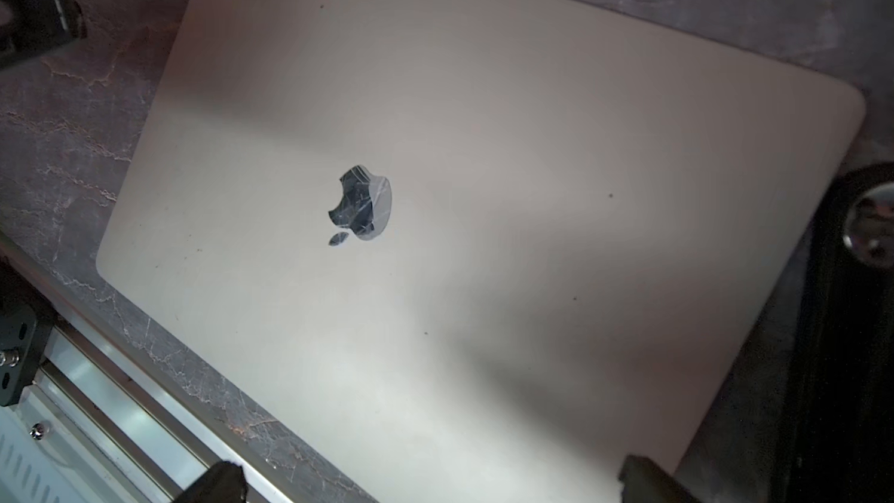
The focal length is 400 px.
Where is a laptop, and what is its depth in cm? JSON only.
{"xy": [470, 196], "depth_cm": 17.6}
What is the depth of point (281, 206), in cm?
20.6
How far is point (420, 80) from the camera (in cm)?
18.5
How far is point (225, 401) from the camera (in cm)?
22.6
